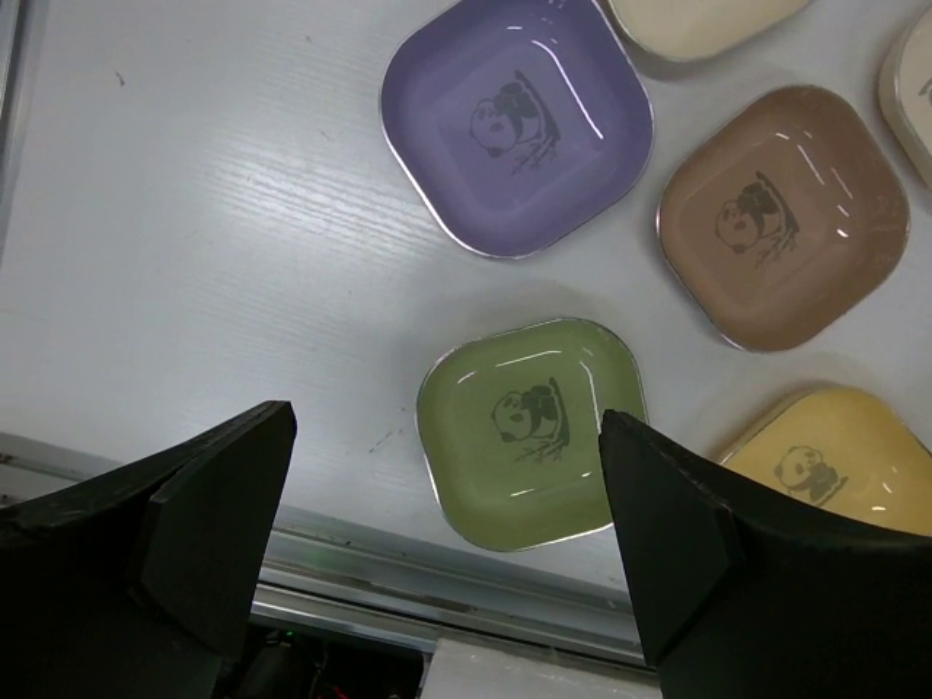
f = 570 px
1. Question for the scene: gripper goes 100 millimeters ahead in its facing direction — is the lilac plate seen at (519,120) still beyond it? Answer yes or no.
Yes.
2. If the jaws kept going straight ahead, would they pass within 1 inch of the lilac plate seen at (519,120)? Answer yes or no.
No.
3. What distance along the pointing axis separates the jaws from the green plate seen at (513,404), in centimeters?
14.0 centimeters.
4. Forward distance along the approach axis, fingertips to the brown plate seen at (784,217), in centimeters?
23.2 centimeters or so.
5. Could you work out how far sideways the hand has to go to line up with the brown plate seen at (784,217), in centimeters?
From here, 21.7 centimeters right.
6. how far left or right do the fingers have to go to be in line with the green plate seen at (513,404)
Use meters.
Around 0.037 meters right.
